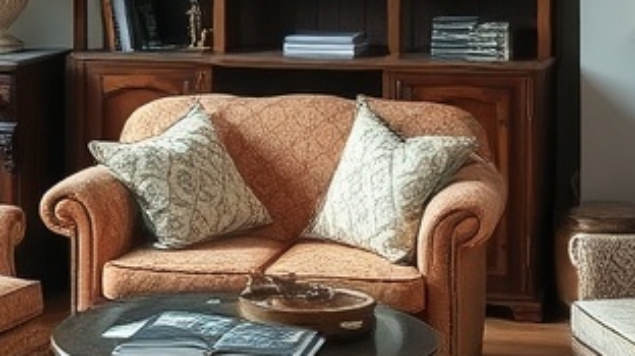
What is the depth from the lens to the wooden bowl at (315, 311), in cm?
426.6
